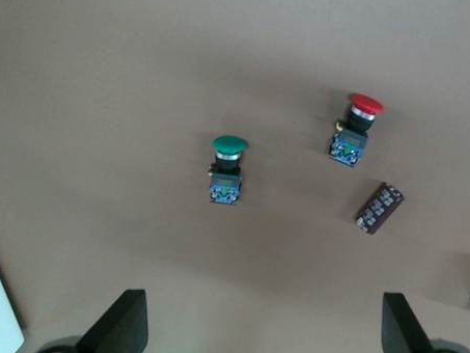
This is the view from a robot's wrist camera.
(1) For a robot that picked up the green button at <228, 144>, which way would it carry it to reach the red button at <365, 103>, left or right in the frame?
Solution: Right
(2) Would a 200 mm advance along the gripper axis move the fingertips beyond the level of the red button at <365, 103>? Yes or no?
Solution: No
